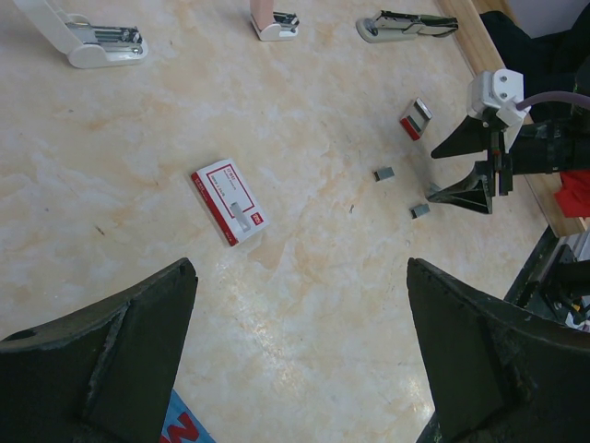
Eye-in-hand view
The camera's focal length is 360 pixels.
(1) dist the spot at <430, 290> to the spot at <523, 289>?
(A) 0.580 m
(B) 1.231 m
Solution: (A) 0.580 m
(2) dist the spot at <126, 78> to the spot at <3, 110>?
(A) 0.089 m
(B) 0.022 m
(C) 0.044 m
Solution: (A) 0.089 m
(3) dist the spot at <454, 125> to the spot at <254, 416>?
(A) 0.288 m
(B) 0.543 m
(C) 0.152 m
Solution: (B) 0.543 m
(4) If you measured from the camera, would the spot at <395, 147> or the spot at <126, 78> be closer?
(A) the spot at <395, 147>
(B) the spot at <126, 78>
Solution: (B) the spot at <126, 78>
(5) Is the spot at <454, 125> located more distant from the camera compared to the spot at <3, 110>?
(A) No
(B) Yes
Solution: (B) Yes
